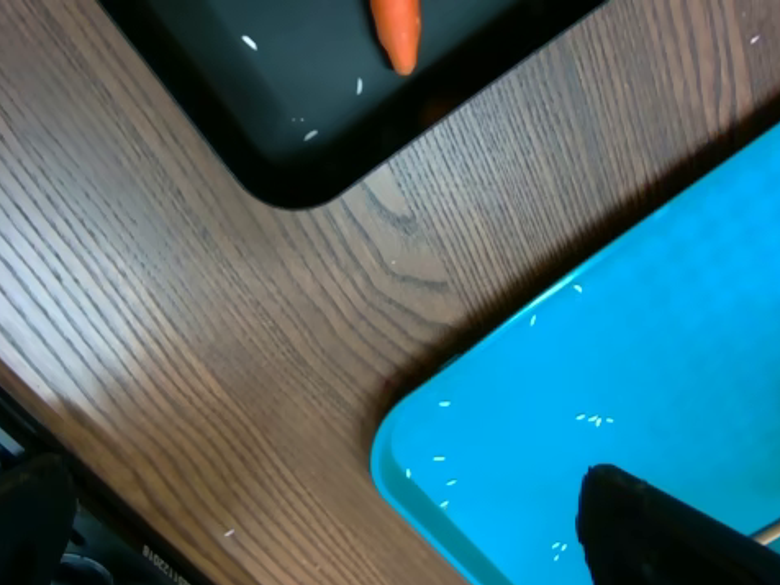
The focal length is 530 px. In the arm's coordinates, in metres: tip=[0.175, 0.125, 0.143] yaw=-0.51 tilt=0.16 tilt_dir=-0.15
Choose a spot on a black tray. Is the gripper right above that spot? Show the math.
Black tray: at (292, 99)
Going straight down, the gripper lands at: (275, 237)
Gap right in the picture ≈ 0.008 m
Gap up in the picture ≈ 0.059 m
Picture right, in the arm's axes = (cos(yaw), sin(yaw)) = (cos(-0.51), sin(-0.51)) = (0.873, -0.488)
Picture up, in the arm's axes = (-sin(yaw), cos(yaw)) = (0.488, 0.873)
Move = gap right × picture right + gap up × picture up = 0.008 × (0.873, -0.488) + 0.059 × (0.488, 0.873) = (0.036, 0.048) m
Target = tip + move = (0.175, 0.125) + (0.036, 0.048) = (0.211, 0.173) m
Length of the move = √(0.036² + 0.048²) = 0.060 m
Lined up (within 0.02 m)? 0.060 ≥ 0.02, so no
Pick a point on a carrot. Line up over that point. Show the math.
Carrot: at (399, 30)
Going straight down, the gripper lands at: (275, 237)
Gap right in the picture ≈ 0.047 m
Gap up in the picture ≈ 0.082 m
Picture right, in the arm's axes = (cos(yaw), sin(yaw)) = (cos(-0.51), sin(-0.51)) = (0.873, -0.488)
Picture up, in the arm's axes = (-sin(yaw), cos(yaw)) = (0.488, 0.873)
Move = gap right × picture right + gap up × picture up = 0.047 × (0.873, -0.488) + 0.082 × (0.488, 0.873) = (0.081, 0.049) m
Target = tip + move = (0.175, 0.125) + (0.081, 0.049) = (0.256, 0.174) m
Length of the move = √(0.081² + 0.049²) = 0.095 m
Lined up before the move (within 0.02 m)? 0.095 ≥ 0.02, so no
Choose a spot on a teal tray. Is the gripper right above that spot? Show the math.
Teal tray: at (654, 377)
Going straight down, the gripper lands at: (275, 237)
Gap right in the picture ≈ 0.208 m
Gap up in the picture ≈ -0.087 m
Picture right, in the arm's axes = (cos(yaw), sin(yaw)) = (cos(-0.51), sin(-0.51)) = (0.873, -0.488)
Picture up, in the arm's axes = (-sin(yaw), cos(yaw)) = (0.488, 0.873)
Move = gap right × picture right + gap up × picture up = 0.208 × (0.873, -0.488) + (-0.087) × (0.488, 0.873) = (0.139, -0.177) m
Target = tip + move = (0.175, 0.125) + (0.139, -0.177) = (0.314, -0.052) m
Length of the move = √(0.139² + (-0.177)²) = 0.225 m
Lined up (within 0.02 m)? 0.225 ≥ 0.02, so no
